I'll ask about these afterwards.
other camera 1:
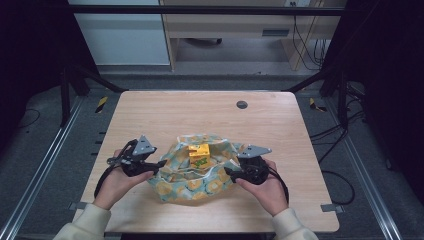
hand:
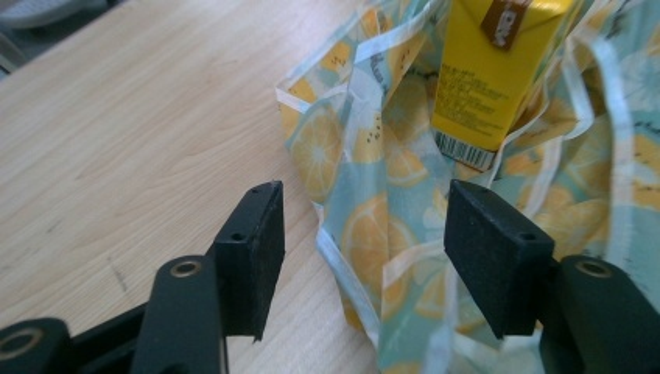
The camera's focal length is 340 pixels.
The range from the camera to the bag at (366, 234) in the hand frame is 151 mm.
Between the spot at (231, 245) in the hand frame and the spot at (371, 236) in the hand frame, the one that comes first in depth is the spot at (231, 245) in the hand frame.
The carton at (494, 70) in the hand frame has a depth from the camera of 148 mm.
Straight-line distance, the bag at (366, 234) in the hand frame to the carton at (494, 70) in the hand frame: 92 mm.
